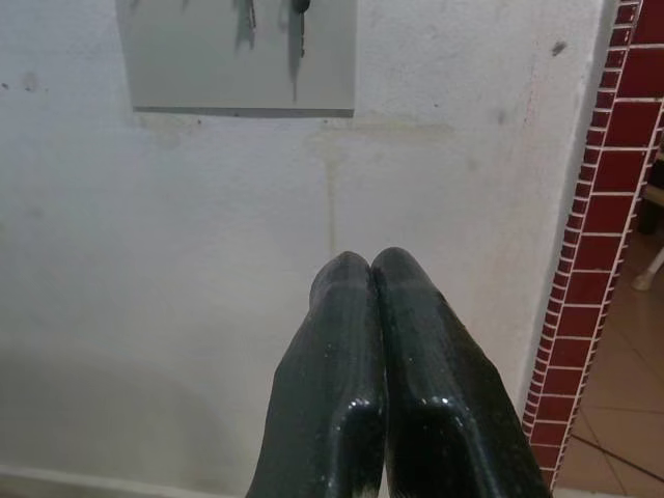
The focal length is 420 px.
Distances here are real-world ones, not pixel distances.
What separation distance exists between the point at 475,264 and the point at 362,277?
50.9cm

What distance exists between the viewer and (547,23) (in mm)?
441

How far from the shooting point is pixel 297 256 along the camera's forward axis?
59.8 centimetres

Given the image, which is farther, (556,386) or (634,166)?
(556,386)

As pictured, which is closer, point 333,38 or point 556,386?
point 333,38

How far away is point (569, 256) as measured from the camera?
0.524 m

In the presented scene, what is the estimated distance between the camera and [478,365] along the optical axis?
63 mm

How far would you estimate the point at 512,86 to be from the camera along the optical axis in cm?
46.8

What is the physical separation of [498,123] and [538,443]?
1.573 feet

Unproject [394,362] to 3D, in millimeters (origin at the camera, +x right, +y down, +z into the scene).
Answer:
(9, 17, 62)

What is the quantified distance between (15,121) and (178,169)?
0.841 ft

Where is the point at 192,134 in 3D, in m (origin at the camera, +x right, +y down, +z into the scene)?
(-0.187, -0.147, 0.557)

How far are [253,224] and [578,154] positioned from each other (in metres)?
0.417

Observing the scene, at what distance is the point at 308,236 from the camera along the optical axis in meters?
0.583

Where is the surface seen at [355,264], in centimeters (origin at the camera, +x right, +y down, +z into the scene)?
(0.5, 0.4, 8.7)

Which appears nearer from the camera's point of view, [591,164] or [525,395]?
[591,164]

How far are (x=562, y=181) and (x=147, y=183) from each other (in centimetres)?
54.7

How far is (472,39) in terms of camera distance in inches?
17.98

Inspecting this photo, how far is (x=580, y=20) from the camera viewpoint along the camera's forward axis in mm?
435

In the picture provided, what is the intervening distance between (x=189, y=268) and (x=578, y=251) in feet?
1.759

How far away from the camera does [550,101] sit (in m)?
0.468
